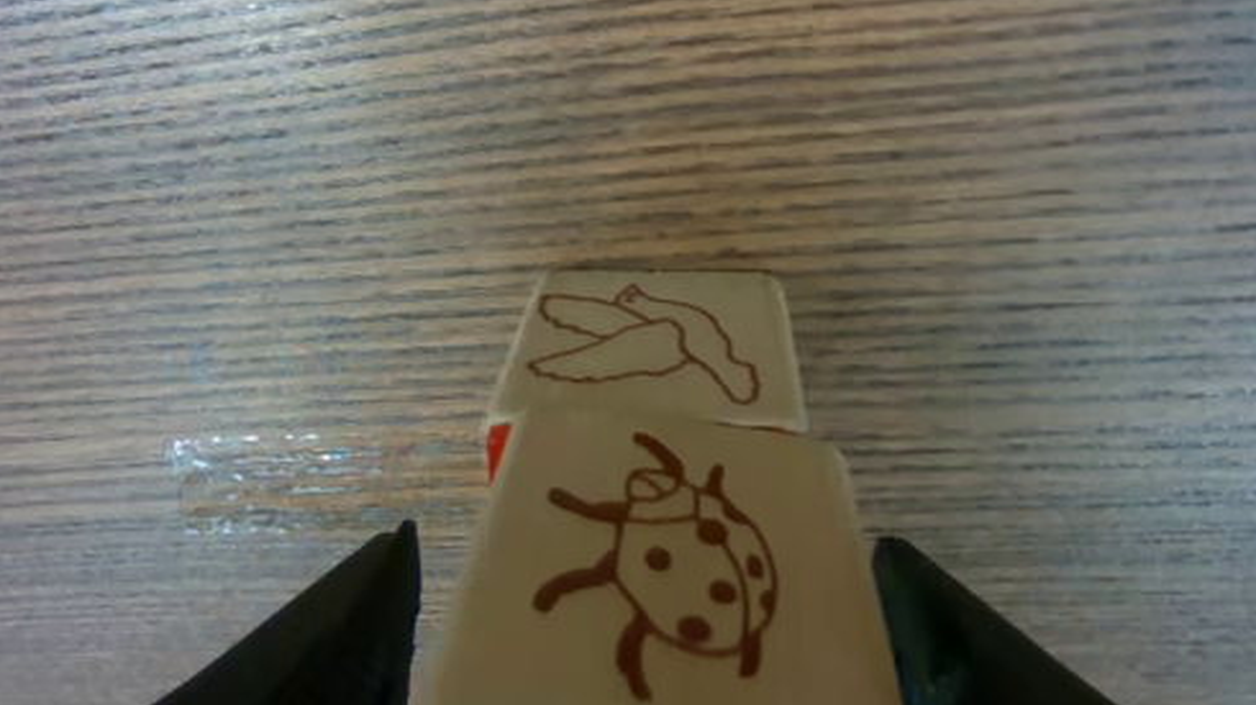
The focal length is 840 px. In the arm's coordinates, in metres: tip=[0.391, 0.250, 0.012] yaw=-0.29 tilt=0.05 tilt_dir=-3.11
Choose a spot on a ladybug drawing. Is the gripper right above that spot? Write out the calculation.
Ladybug drawing: pixel (662, 567)
Going straight down, the gripper lands at: (648, 456)
Gap right in the picture: about 0.003 m
Gap up in the picture: about 0.027 m, after correcting for the viewing angle (in raw pixels, the point is below the landing spot)
Picture right, in the arm's axes = (cos(yaw), sin(yaw)) = (cos(-0.29), sin(-0.29)) = (0.958, -0.286)
Picture up, in the arm's axes = (-sin(yaw), cos(yaw)) = (0.286, 0.958)
Move = gap right * picture right + gap up * picture up = 0.003 * (0.958, -0.286) + 0.027 * (0.286, 0.958) = (0.011, 0.025) m
Target = tip + move = (0.391, 0.250) + (0.011, 0.025) = (0.402, 0.275) m
Length of the move = sqrt(0.011^2 + 0.025^2) = 0.027 m
Lined up (within 0.02 m)? 0.027 >= 0.02, so no
